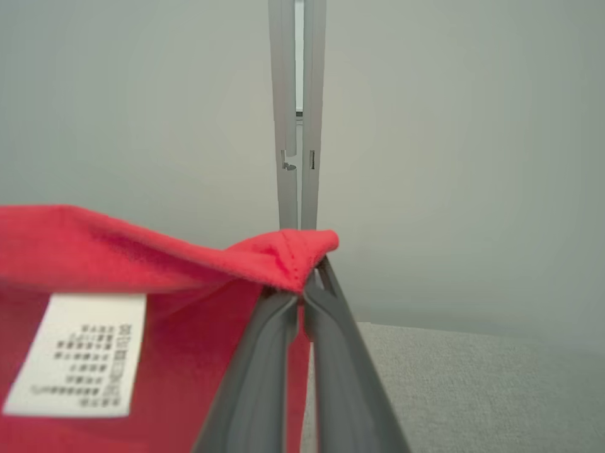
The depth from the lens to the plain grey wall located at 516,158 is 530 millimeters.
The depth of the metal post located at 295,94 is 507 millimeters.
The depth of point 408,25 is 443 millimeters.
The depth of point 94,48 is 485 millimeters.
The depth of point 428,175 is 560 millimeters.
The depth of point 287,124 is 532 millimeters.
